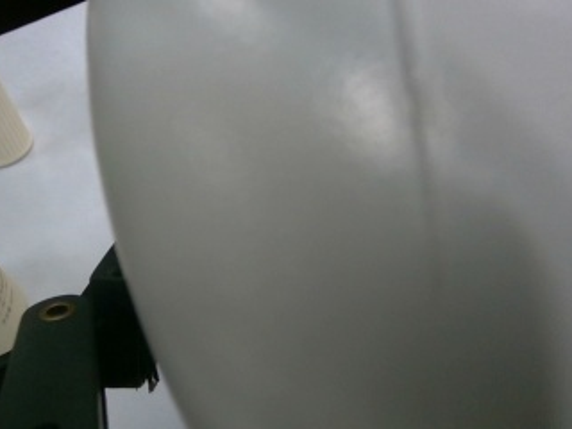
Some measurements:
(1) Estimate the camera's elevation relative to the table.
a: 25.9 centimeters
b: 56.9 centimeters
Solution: a: 25.9 centimeters
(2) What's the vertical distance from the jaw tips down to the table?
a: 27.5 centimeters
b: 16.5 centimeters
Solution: b: 16.5 centimeters
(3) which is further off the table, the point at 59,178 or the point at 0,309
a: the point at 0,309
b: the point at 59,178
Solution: a: the point at 0,309
